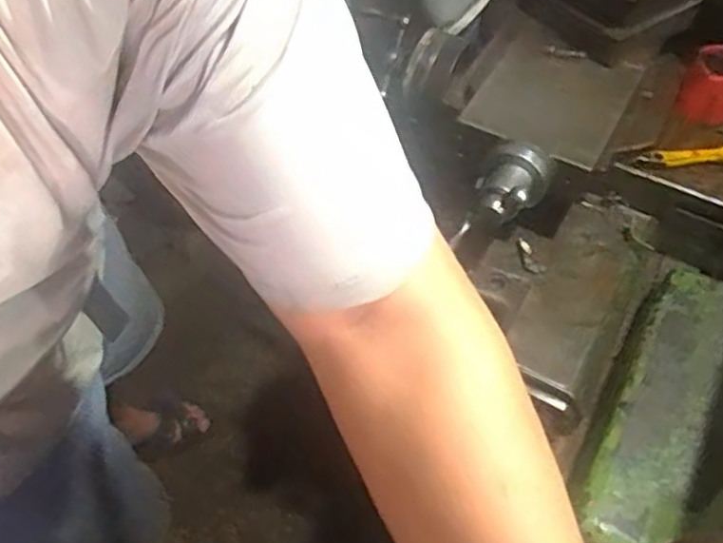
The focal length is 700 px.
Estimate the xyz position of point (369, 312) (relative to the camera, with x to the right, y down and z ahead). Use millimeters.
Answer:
(3, 18, 313)

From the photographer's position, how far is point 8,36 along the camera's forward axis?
0.224 meters

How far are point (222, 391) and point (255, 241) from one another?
1.299 metres

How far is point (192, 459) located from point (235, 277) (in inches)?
15.98

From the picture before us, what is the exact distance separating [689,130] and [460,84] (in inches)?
10.74

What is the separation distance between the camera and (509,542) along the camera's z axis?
0.984 ft

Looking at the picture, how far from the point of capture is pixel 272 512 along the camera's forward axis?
143.6 centimetres

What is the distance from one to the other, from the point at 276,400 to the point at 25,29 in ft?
4.470

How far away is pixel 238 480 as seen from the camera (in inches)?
57.62

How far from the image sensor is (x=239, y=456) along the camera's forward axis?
1.485 m

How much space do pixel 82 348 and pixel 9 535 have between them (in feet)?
0.644

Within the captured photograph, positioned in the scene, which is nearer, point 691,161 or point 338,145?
point 338,145

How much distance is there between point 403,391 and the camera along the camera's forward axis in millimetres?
311

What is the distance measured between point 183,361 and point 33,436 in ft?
3.043

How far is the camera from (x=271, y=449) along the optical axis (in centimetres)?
149.9

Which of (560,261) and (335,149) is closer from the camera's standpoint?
(335,149)

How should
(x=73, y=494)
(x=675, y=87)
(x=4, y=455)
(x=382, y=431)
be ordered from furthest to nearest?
(x=675, y=87)
(x=73, y=494)
(x=4, y=455)
(x=382, y=431)

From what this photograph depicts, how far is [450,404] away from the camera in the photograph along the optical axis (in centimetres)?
30.3

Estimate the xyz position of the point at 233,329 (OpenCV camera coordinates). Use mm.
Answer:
(-289, 131, 1572)

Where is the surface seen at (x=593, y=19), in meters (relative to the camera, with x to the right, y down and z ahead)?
(0.247, -0.268, 0.741)

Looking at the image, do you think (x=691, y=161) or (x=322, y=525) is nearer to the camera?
(x=691, y=161)

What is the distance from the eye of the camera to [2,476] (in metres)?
0.596

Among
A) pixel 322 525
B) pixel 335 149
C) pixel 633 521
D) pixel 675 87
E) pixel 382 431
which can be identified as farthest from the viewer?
pixel 322 525
